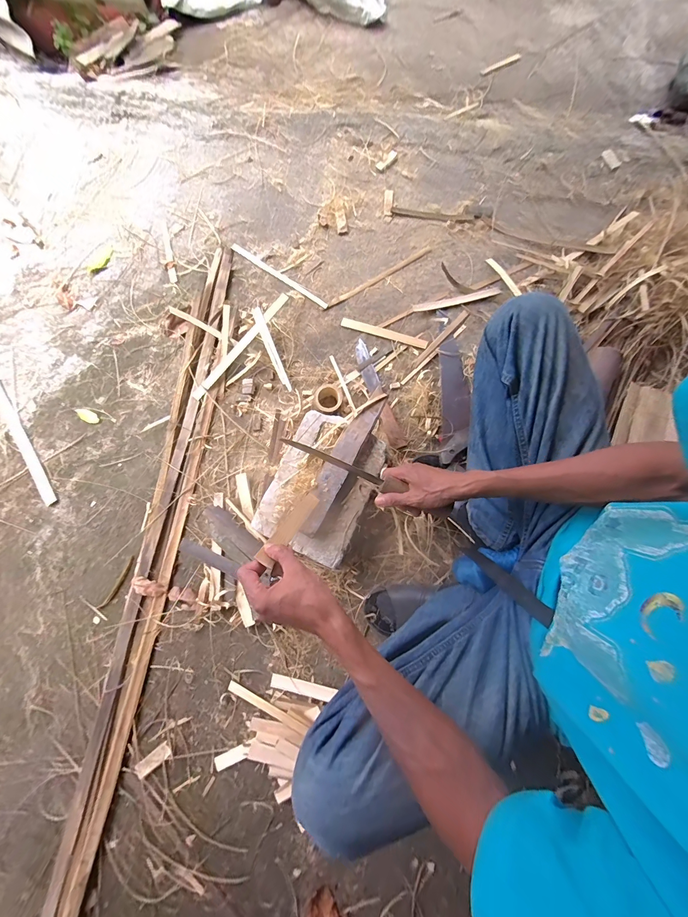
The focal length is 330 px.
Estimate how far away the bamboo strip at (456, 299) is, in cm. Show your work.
Endpoints: (411, 311), (500, 290)
Actual size ~ 23.9 cm
Apparent size = sqrt((500 - 411)**2 + (311 - 290)**2) = 91 px
Depth = focal length * actual size / apparent size = 330 * 23.9 / 91 = 86.7 cm
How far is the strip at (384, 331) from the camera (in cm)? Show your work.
Endpoints: (341, 321), (427, 346)
Actual size ~ 23.4 cm
Apparent size = sqrt((427 - 341)**2 + (346 - 321)**2) = 90 px
Depth = focal length * actual size / apparent size = 330 * 23.4 / 90 = 85.8 cm
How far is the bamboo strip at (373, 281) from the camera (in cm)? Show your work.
Endpoints: (328, 307), (431, 249)
Actual size ~ 32.3 cm
Apparent size = sqrt((431 - 328)**2 + (307 - 249)**2) = 118 px
Depth = focal length * actual size / apparent size = 330 * 32.3 / 118 = 90.3 cm
